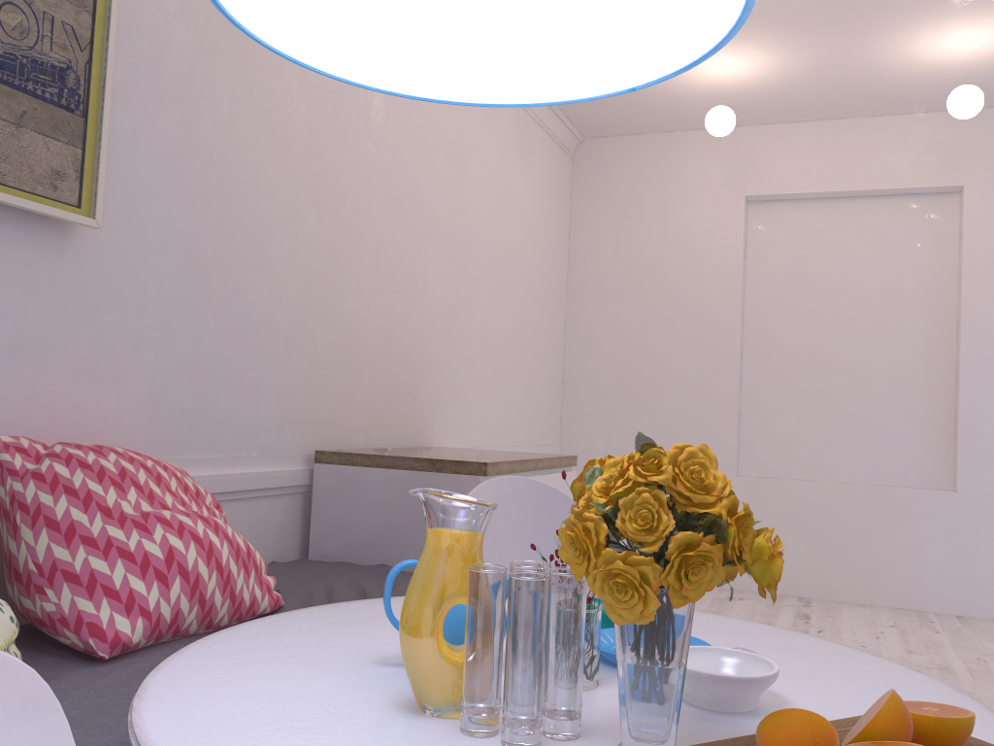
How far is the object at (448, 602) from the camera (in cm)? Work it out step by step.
Opposite edges: (461, 494), (425, 712)
Actual span ≈ 27.1 cm
Span in the image = √((461 − 425)² + (712 − 494)²) = 221 px
Focal length ≈ 860 px
Distance = focal length × actual span / span in the image = 860 × 27.1 / 221 = 105.5 cm
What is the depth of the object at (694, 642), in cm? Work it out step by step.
Opposite edges: (600, 632), (710, 645)
Actual span ≈ 17.1 cm
Span in the image = √((710 − 600)² + (645 − 632)²) = 111 px
Distance = focal length × actual span / span in the image = 860 × 17.1 / 111 = 132.5 cm
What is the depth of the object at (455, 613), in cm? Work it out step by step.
Opposite edges: (393, 566), (463, 645)
Actual span ≈ 15.0 cm
Span in the image = √((463 − 393)² + (645 − 566)²) = 106 px
Distance = focal length × actual span / span in the image = 860 × 15.0 / 106 = 121.7 cm
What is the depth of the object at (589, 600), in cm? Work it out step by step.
Opposite edges: (556, 530), (592, 689)
Actual span ≈ 22.7 cm
Span in the image = √((592 − 556)² + (689 − 530)²) = 163 px
Distance = focal length × actual span / span in the image = 860 × 22.7 / 163 = 119.8 cm
